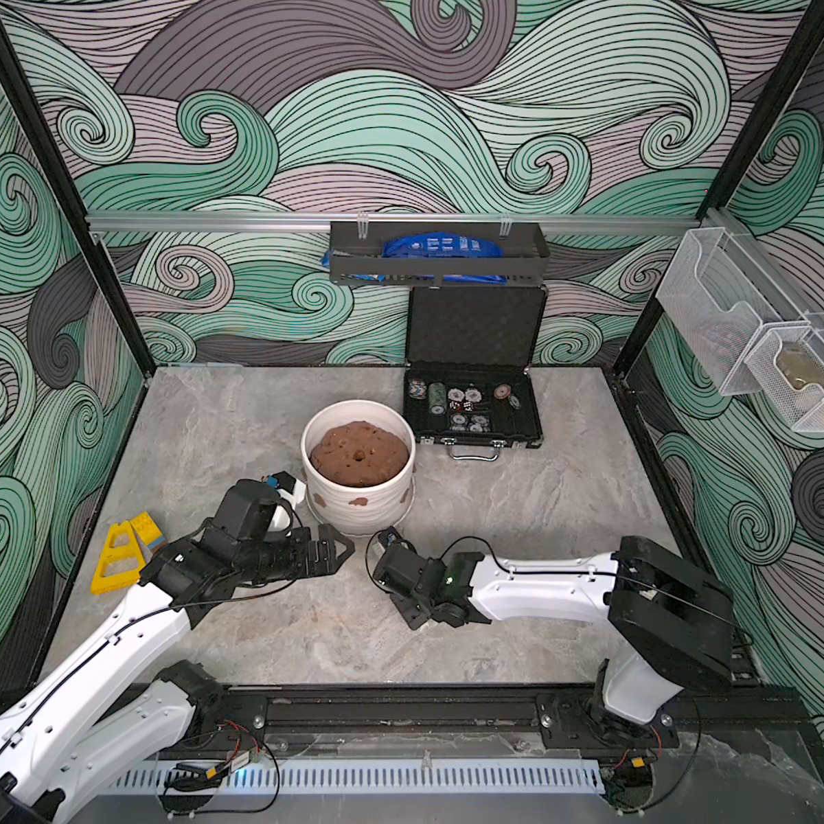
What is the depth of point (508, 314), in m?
1.113
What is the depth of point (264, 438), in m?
1.099
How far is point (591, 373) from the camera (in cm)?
123.0
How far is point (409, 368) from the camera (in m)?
1.191
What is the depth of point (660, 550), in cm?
48.3
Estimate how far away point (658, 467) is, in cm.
110.4
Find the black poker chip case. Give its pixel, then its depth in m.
(468, 384), 1.185 m
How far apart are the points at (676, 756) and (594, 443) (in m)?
0.567
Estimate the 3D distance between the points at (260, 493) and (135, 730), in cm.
29.1
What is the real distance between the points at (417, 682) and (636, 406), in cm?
84.3
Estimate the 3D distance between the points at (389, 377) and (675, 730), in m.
0.834
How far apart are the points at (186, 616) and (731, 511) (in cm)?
94.7
